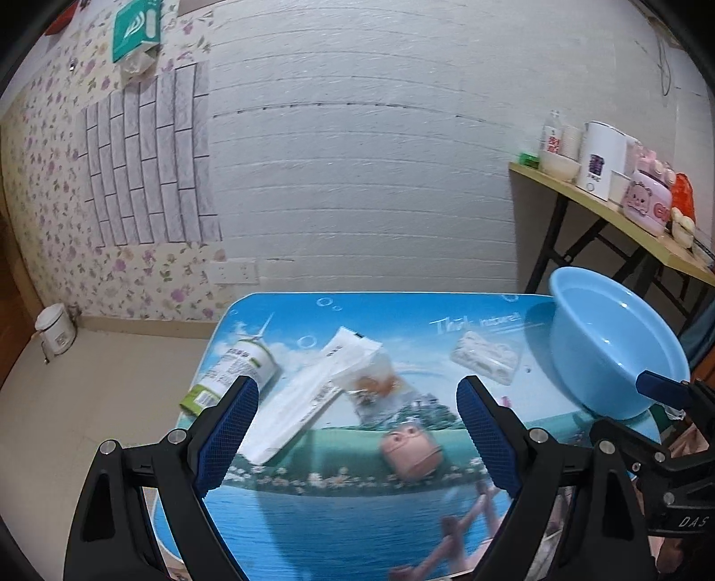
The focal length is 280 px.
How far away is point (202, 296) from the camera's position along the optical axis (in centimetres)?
93.4

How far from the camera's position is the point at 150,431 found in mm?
688

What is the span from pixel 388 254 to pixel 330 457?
731 mm

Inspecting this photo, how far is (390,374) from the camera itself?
0.891 ft

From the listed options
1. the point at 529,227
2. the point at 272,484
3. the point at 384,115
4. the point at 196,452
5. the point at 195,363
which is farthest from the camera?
the point at 195,363

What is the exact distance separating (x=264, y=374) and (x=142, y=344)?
118.9 centimetres

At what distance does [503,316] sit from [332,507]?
342 mm

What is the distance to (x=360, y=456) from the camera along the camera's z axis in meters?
0.203

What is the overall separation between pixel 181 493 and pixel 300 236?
0.820m

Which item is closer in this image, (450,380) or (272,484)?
(272,484)

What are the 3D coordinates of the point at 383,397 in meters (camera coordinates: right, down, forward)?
(0.026, 0.091, 0.251)

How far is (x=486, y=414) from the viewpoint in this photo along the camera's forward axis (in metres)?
0.083

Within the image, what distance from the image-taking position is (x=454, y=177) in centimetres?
71.4

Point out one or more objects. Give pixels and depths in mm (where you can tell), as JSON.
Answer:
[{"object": "pink case", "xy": [414, 452], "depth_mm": 180}, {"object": "green-labelled can", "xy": [235, 371]}, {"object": "long white packet", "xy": [309, 398], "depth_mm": 237}, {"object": "clear snack bag", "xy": [376, 387]}]

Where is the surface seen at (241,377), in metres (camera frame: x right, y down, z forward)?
(-0.046, 0.030, 0.101)

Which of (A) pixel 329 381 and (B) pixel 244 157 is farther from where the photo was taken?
(B) pixel 244 157

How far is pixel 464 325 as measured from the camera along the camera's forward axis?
35.1 centimetres

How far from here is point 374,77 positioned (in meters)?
0.538
